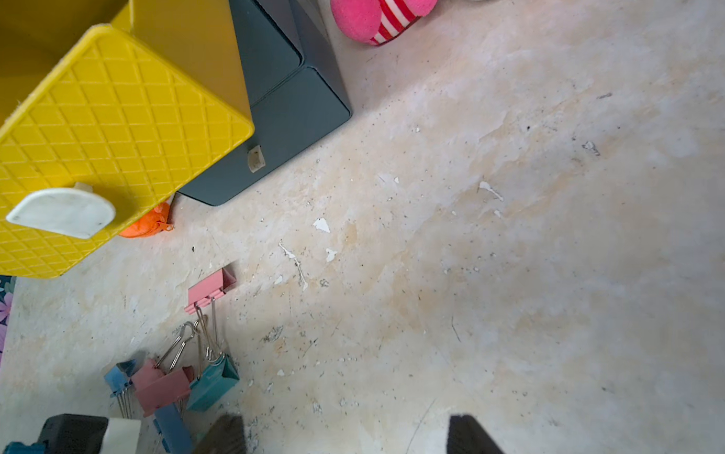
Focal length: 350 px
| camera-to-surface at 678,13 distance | 9.2 inches |
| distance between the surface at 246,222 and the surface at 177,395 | 6.6 inches |
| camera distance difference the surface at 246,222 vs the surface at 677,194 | 5.7 inches |
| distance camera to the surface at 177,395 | 12.5 inches |
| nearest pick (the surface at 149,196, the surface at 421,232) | The surface at 149,196 |
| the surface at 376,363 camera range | 10.2 inches |
